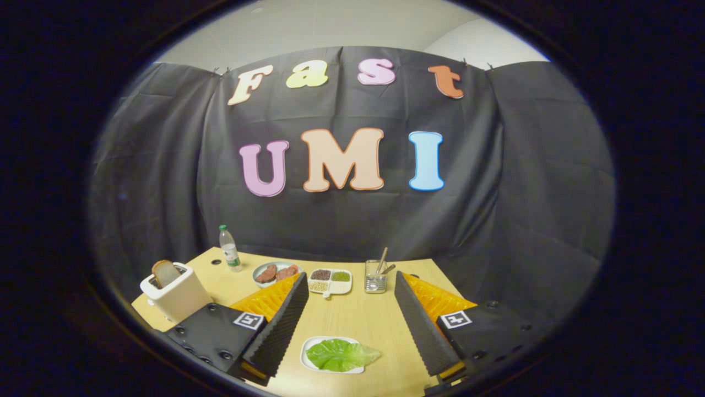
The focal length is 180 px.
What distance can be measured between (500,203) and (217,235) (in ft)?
5.32

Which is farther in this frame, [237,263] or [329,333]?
[237,263]

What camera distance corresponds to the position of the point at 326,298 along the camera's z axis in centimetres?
53.0

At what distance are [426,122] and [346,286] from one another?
86.8 centimetres

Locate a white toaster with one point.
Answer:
(175,295)

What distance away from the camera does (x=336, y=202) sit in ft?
2.71

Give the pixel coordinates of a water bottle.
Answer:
[229,251]

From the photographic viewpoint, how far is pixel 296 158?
781 millimetres

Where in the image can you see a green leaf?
[341, 355]

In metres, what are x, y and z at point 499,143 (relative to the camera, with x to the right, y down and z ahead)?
(0.756, -0.383, 0.686)

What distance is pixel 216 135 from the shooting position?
74.8 centimetres

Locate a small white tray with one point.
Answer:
[306, 355]

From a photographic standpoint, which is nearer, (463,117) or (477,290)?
(463,117)

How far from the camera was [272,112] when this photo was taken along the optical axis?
2.371 ft

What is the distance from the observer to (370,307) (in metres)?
0.49

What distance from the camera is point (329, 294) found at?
0.53 m

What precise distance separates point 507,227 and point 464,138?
22.35 inches

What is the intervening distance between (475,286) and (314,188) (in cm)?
115.1

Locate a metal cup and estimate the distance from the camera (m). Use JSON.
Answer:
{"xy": [376, 280], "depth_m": 0.573}

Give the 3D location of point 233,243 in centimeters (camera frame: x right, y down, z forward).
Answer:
(-51.1, 17.9, 60.7)

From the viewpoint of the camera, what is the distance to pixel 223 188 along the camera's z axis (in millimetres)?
826

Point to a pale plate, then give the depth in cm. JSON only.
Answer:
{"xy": [258, 269], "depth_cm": 62.9}

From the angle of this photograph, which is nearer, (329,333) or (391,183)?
(329,333)
